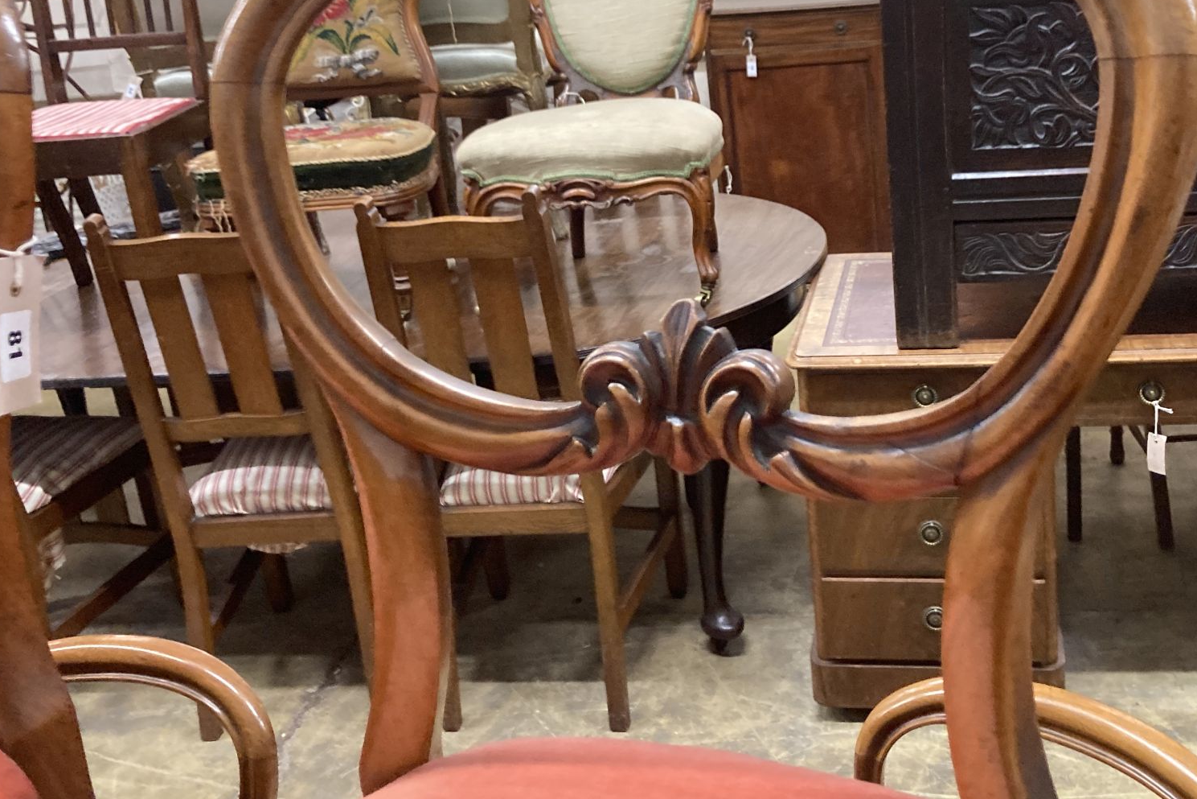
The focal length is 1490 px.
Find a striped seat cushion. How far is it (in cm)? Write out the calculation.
Position in the image: (507, 487)
Edge pixels: (440, 488), (610, 479)
Size in the image = √((610 − 440)² + (488 − 479)²) = 170 px
Real size ≈ 29.5 cm
Distance = focal length × real size ÷ size in the image = 1490 × 29.5 ÷ 170 = 258.6 cm
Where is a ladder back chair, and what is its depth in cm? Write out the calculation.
Position in the image: (501, 326)
Edge pixels: (428, 220), (626, 726)
Size in the image = √((626 − 428)² + (726 − 220)²) = 543 px
Real size ≈ 90.7 cm
Distance = focal length × real size ÷ size in the image = 1490 × 90.7 ÷ 543 = 248.9 cm
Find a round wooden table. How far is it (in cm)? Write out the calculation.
Position in the image: (597, 311)
Edge pixels: (44, 331), (797, 305)
Size in the image = √((797 − 44)² + (331 − 305)²) = 753 px
Real size ≈ 160.0 cm
Distance = focal length × real size ÷ size in the image = 1490 × 160.0 ÷ 753 = 316.6 cm
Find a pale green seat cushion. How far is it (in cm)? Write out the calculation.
Position in the image: (592, 142)
Edge pixels: (457, 155), (721, 129)
Size in the image = √((721 − 457)² + (155 − 129)²) = 265 px
Real size ≈ 53.7 cm
Distance = focal length × real size ÷ size in the image = 1490 × 53.7 ÷ 265 = 301.9 cm
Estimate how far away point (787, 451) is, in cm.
123.6
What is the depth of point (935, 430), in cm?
122.5
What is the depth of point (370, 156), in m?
3.057
